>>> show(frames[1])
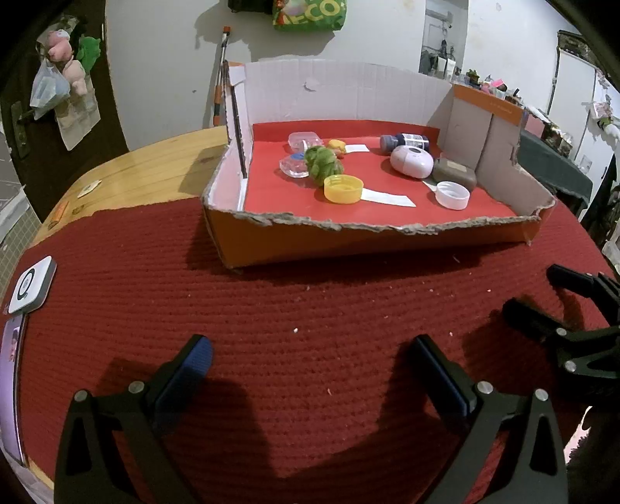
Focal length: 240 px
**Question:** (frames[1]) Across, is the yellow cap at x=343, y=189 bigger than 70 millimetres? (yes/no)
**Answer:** No.

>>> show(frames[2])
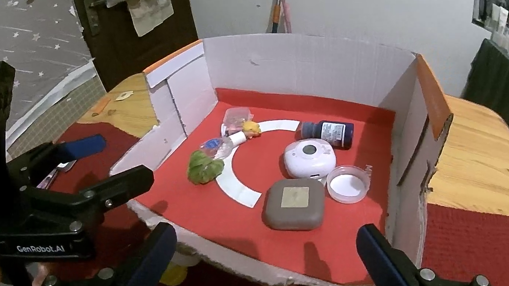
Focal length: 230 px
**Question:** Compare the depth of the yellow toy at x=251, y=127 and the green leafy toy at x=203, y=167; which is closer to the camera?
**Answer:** The green leafy toy.

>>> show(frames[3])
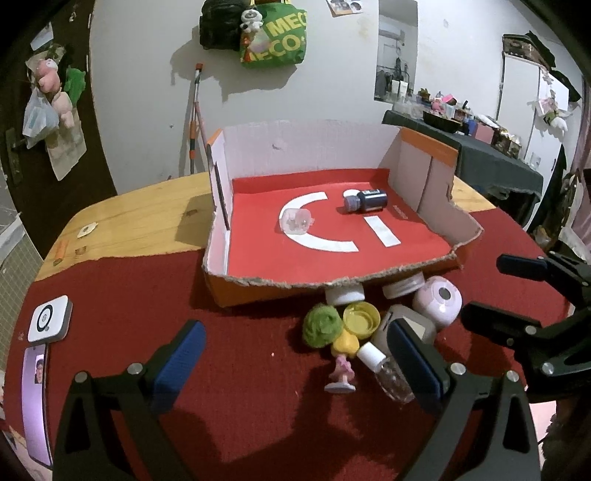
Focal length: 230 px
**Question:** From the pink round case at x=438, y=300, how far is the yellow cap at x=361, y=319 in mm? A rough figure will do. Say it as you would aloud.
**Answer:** Sixty-nine millimetres.

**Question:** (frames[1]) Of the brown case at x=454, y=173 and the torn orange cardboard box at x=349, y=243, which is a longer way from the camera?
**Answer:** The brown case.

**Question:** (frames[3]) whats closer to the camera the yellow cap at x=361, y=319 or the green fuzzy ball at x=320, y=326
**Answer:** The green fuzzy ball.

